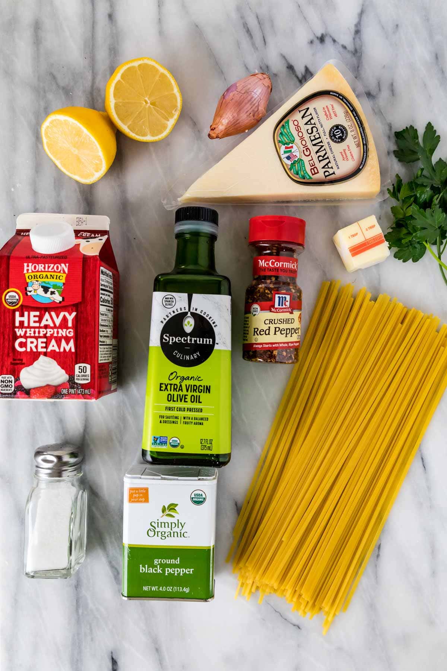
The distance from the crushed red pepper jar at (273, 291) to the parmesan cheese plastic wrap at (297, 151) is 4.6 inches.
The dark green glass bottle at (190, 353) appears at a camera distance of 16.7 inches.
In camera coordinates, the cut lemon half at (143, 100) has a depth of 17.8 inches.
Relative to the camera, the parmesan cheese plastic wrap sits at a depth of 18.4 inches.
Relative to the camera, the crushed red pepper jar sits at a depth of 17.4 inches.
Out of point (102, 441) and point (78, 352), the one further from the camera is point (102, 441).
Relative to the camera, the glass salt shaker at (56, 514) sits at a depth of 17.8 inches.
